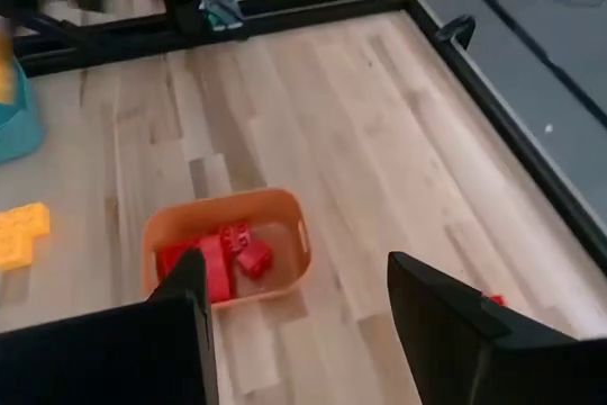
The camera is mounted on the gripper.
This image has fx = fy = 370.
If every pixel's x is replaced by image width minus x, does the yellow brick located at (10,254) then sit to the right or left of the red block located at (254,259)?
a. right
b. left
a
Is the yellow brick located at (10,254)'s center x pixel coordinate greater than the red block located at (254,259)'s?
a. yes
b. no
b
